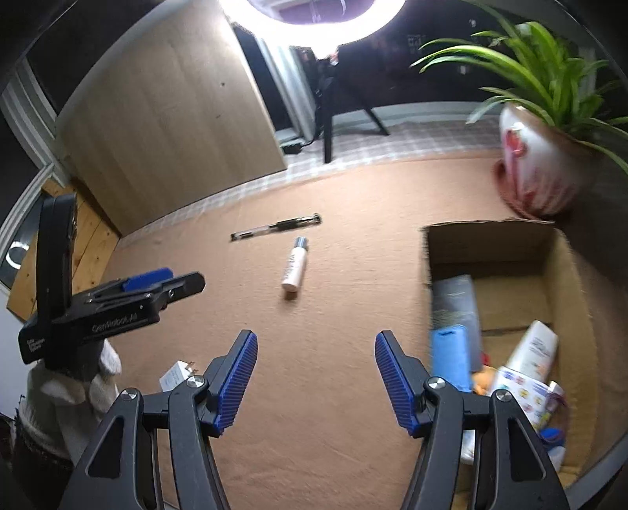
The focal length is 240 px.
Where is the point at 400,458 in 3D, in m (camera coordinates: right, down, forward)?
(0.078, 0.172, 0.162)

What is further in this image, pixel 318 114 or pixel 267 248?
pixel 318 114

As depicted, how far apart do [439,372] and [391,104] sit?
549 mm

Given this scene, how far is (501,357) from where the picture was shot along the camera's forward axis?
17.4cm

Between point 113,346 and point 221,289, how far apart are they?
0.30 metres

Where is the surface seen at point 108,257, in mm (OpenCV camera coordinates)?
(-622, -40, 532)

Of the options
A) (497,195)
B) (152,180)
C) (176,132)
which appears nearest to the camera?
(497,195)

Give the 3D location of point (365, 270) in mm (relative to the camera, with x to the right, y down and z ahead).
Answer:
(58, -1, 276)

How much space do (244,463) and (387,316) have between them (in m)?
0.23

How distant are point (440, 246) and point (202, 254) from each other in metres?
0.36

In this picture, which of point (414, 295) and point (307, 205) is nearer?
point (414, 295)

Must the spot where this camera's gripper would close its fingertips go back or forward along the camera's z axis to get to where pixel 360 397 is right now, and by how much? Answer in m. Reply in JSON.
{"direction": "forward", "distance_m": 0.076}

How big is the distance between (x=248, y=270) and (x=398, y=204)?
0.747 feet

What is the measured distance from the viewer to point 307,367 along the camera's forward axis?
0.24 m

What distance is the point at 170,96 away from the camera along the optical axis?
30.8 cm

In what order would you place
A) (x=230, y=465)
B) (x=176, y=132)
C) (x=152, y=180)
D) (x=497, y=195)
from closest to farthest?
(x=230, y=465)
(x=497, y=195)
(x=176, y=132)
(x=152, y=180)

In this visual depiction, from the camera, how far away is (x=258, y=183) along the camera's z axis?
0.45m

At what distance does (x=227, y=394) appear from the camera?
0.225 feet

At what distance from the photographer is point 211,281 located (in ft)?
1.12

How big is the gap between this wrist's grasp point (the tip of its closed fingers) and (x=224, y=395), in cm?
7.0

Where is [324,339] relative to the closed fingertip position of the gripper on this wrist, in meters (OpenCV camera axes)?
(0.008, 0.036, 0.118)

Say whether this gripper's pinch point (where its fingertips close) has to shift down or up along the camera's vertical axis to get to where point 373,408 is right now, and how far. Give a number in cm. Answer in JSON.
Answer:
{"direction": "down", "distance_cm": 9.2}

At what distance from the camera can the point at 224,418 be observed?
61 millimetres

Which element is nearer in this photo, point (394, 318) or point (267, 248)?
point (394, 318)

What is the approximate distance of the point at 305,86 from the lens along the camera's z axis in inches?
15.51

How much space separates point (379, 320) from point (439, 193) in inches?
8.07

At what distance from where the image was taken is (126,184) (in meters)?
0.44
